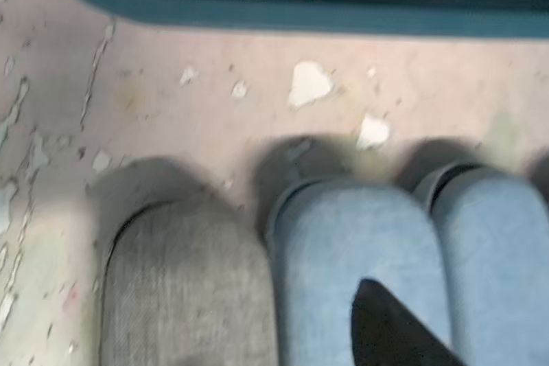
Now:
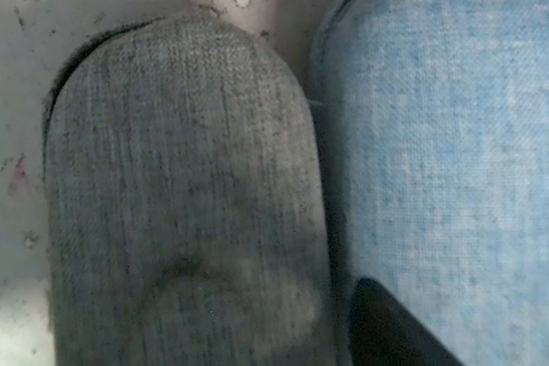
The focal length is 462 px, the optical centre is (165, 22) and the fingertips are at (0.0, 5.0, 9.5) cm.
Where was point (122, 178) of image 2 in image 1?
[158, 301]
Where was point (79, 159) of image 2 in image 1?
[131, 287]
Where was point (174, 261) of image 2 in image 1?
[186, 359]
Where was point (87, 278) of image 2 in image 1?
out of view
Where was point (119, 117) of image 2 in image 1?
[158, 261]
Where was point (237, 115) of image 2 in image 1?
[228, 265]
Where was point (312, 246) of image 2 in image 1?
[269, 354]
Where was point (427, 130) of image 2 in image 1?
[336, 289]
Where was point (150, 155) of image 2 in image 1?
[176, 287]
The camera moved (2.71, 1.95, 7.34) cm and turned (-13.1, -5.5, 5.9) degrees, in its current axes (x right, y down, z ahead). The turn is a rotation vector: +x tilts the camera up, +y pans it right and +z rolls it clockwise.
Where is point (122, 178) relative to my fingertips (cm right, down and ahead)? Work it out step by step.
In image 1: (158, 301)
Lens distortion: small
Corrected for the turn = (158, 301) rotated by (13.1, 5.5, -5.9) degrees = (222, 171)
Shift in x = 222 − 122 = 100 px
Pixels from centre = 222 − 165 = 57 px
Depth = (focal length × move right − pixels from centre × move ahead) ÷ shift = (462 × 2.71 − 57 × 7.34) ÷ 100 = (1252.02 − 418.38) ÷ 100 = 833.64 ÷ 100 = 8.3 cm
Right of the camera ≈ -0.8 cm
Down from the camera ≈ 2.6 cm
Offset = (right, down, depth) − fingertips = (-0.8, 2.6, 8.3) − (0.0, 5.0, 9.5) = (-0.8, -2.4, -1.2) cm
Between the fingers? no
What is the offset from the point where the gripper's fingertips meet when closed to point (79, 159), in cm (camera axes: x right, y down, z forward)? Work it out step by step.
In image 1: (131, 287)
Lens distortion: small
Corrected for the turn = (131, 287) rotated by (13.1, 5.5, -5.9) degrees = (196, 161)
Shift in x = 196 − 79 = 117 px
Pixels from centre = 196 − 165 = 31 px
Depth = (focal length × move right − pixels from centre × move ahead) ÷ shift = (462 × 2.71 − 31 × 7.34) ÷ 117 = (1252.02 − 227.54) ÷ 117 = 1024.48 ÷ 117 = 8.8 cm
Right of the camera ≈ -1.6 cm
Down from the camera ≈ 2.4 cm
Offset = (right, down, depth) − fingertips = (-1.6, 2.4, 8.8) − (0.0, 5.0, 9.5) = (-1.6, -2.6, -0.7) cm
Between the fingers? no
